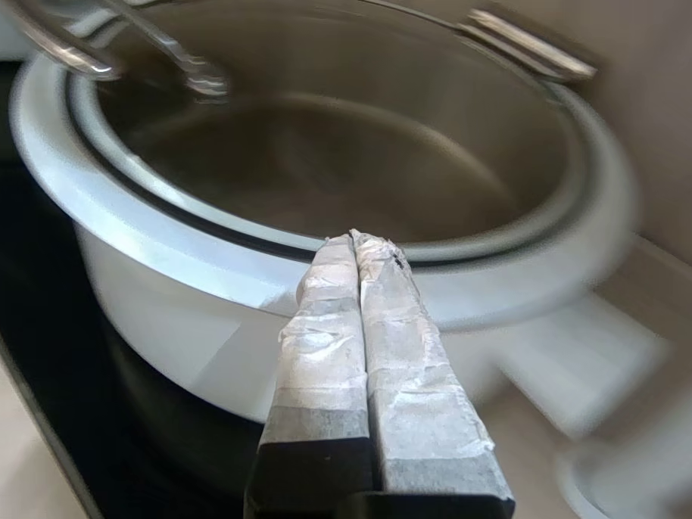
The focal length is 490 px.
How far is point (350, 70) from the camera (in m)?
0.424
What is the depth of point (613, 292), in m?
0.395
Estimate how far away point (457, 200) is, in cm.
39.2
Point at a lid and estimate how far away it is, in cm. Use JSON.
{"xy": [386, 133], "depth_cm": 43.6}
